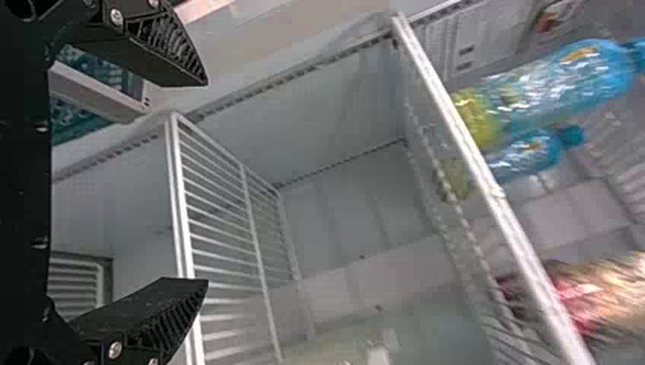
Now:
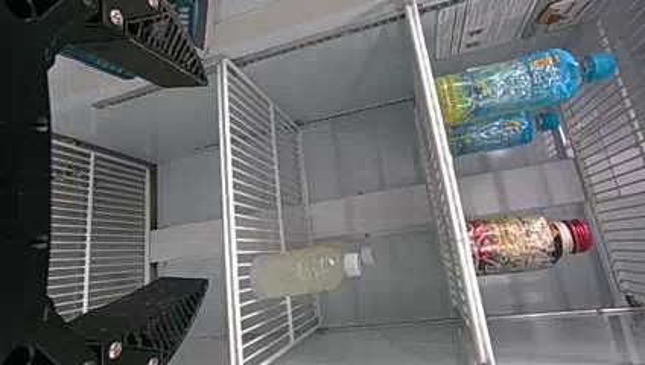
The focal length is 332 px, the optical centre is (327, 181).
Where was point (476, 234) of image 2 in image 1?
[563, 296]
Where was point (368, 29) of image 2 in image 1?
[346, 58]
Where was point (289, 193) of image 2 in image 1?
[276, 272]
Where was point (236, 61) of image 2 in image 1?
[190, 116]
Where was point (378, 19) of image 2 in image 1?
[356, 42]
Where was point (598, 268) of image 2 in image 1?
out of view
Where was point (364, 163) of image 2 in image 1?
[360, 220]
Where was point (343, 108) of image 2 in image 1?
[326, 161]
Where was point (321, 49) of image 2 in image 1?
[294, 89]
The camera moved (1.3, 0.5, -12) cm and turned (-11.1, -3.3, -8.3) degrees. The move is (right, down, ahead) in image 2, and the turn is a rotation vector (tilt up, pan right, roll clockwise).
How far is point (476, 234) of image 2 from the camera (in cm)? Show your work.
In image 1: (563, 296)
Lens distortion: small
With the camera's turn undone = (563, 296) rotated by (11.1, 3.3, 8.3) degrees = (564, 264)
Disparity in x = 564 - 476 = 88 px
Pixels from centre = 564 - 327 = 237 px
Depth = (focal length * move right - pixels from centre * move ahead) / disparity = (332 * 1.3 - 237 * (-12)) / 88 = (431.6 - (-2844)) / 88 = 3275.6 / 88 = 37.2 cm
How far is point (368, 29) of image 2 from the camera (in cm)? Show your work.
In image 1: (346, 58)
Lens distortion: small
With the camera's turn undone = (346, 58) rotated by (11.1, 3.3, 8.3) degrees = (393, -17)
Disparity in y = -17 - 29 = -46 px
Pixels from centre = -17 - 181 = -198 px
Depth = (focal length * move down - pixels from centre * move ahead) / disparity = (332 * 0.5 - (-198) * (-12)) / (-46) = (166 - 2376) / (-46) = -2210 / (-46) = 48.0 cm
